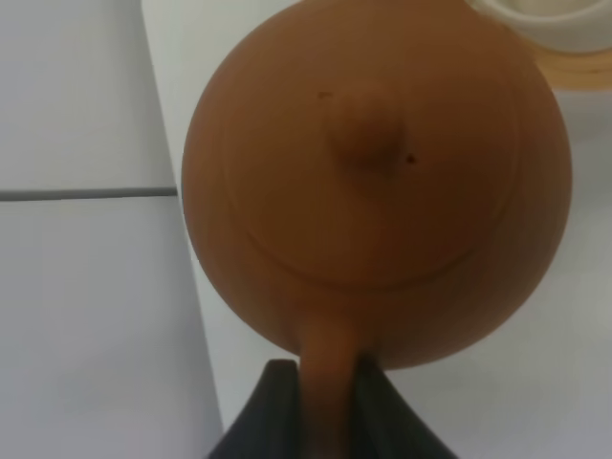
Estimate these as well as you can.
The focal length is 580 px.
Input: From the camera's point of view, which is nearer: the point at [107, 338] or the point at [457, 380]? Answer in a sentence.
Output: Comparing the point at [107, 338] and the point at [457, 380], the smaller distance from the camera belongs to the point at [457, 380].
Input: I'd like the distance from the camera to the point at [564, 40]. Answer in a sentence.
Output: The z-distance from the camera to the point at [564, 40] is 6.2 inches.
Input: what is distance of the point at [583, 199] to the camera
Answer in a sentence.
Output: Judging by eye, the point at [583, 199] is 6.4 inches from the camera.
